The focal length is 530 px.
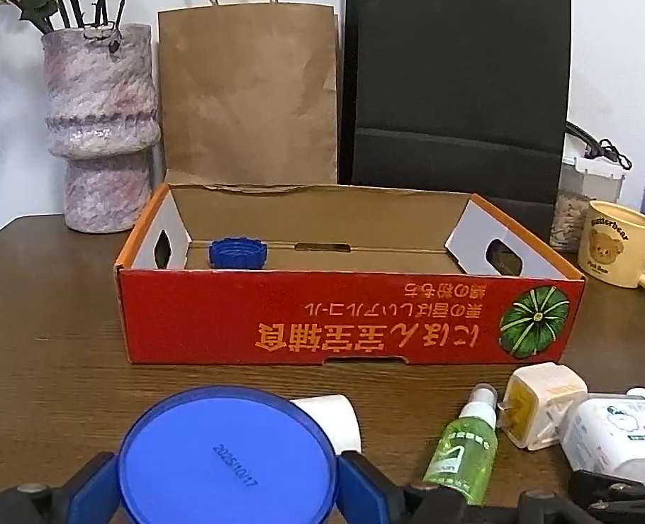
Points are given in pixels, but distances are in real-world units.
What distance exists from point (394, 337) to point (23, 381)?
255 mm

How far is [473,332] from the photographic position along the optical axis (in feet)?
1.19

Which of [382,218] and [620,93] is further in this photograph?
[620,93]

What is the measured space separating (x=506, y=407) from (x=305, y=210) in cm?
31.9

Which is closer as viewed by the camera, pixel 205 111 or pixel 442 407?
pixel 442 407

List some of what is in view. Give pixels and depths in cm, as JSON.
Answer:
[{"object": "red box", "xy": [303, 320], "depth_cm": 33.9}, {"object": "round blue lid", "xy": [225, 480], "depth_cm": 13.5}, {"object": "blue cap", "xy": [236, 251], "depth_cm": 48.8}]

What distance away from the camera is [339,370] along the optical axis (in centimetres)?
35.5

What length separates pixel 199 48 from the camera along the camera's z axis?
1.888 ft

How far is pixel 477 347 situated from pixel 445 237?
231mm

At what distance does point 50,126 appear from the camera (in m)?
0.53

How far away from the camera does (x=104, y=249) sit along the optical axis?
1.751ft

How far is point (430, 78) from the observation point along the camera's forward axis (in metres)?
0.55

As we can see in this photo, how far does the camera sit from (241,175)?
61.0cm

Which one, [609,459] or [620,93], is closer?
[609,459]

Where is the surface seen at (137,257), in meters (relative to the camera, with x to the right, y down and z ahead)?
(-0.127, -0.005, 0.351)

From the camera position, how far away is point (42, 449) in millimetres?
250

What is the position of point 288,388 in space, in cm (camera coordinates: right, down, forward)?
(-2.1, 8.0, 33.1)

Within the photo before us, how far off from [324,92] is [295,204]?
14.9 centimetres
